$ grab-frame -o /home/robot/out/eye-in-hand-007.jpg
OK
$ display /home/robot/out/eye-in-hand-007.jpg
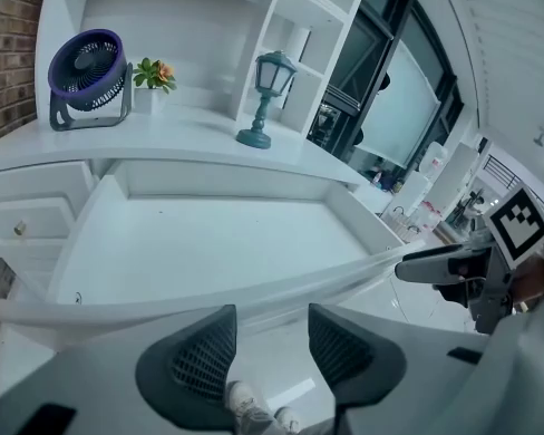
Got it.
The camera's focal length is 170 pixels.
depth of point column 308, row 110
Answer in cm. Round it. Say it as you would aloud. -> Sixty centimetres
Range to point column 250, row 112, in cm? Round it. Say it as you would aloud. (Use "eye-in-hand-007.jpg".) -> Seventy-one centimetres
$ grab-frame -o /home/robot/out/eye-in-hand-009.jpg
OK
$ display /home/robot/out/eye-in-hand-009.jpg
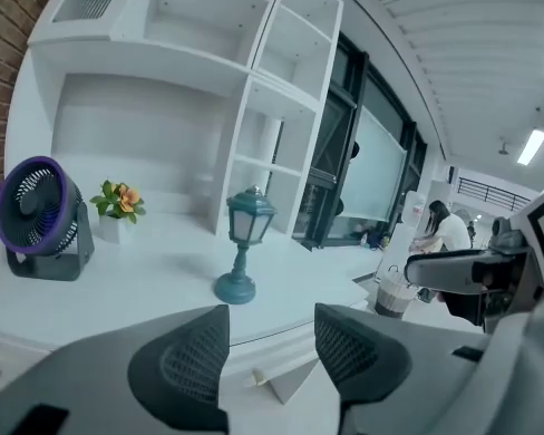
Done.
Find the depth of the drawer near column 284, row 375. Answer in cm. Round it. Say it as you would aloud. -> Twenty-five centimetres
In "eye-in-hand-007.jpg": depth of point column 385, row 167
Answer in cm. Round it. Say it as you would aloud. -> Two hundred twenty-nine centimetres
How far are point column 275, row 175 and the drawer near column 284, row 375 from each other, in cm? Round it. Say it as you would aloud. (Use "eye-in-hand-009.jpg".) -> Seventy centimetres
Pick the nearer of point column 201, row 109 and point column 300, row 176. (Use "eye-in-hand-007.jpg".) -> Point column 300, row 176
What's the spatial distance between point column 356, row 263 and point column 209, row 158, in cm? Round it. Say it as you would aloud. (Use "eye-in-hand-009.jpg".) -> One hundred seventy-eight centimetres
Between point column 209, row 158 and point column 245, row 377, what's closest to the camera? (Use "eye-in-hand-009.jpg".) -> Point column 245, row 377
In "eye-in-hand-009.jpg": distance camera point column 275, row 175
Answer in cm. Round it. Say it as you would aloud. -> Seventy-five centimetres
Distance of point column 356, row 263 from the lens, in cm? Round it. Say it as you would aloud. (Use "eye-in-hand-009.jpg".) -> One hundred seventy-four centimetres
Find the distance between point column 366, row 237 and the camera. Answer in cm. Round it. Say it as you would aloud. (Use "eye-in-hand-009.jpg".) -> Two hundred ten centimetres
